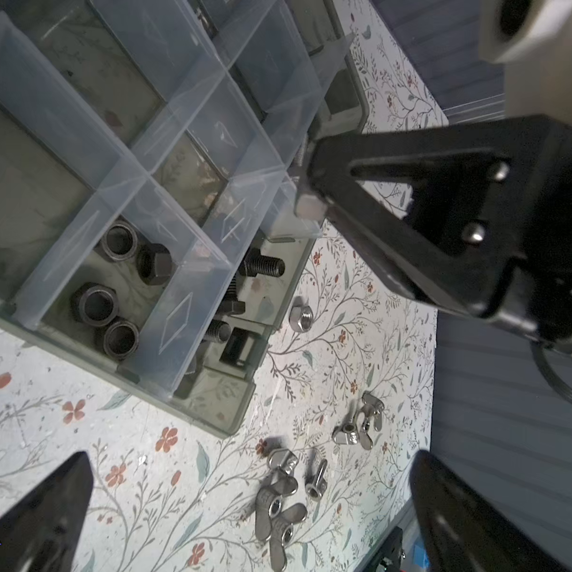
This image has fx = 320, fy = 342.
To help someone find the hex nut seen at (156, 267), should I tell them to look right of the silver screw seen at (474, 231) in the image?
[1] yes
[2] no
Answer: [2] no
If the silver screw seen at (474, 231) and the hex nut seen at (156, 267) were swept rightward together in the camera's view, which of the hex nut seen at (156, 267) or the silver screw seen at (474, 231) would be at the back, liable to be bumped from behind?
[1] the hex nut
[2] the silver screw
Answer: [1] the hex nut
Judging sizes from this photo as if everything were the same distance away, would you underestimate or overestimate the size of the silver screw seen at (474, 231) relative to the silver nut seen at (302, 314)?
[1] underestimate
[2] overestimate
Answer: [2] overestimate
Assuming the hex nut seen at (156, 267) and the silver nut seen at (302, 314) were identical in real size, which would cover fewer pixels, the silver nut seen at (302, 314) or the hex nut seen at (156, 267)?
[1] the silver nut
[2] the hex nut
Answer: [1] the silver nut
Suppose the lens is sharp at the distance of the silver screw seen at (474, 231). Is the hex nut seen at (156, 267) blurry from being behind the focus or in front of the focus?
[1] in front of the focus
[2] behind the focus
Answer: [2] behind the focus
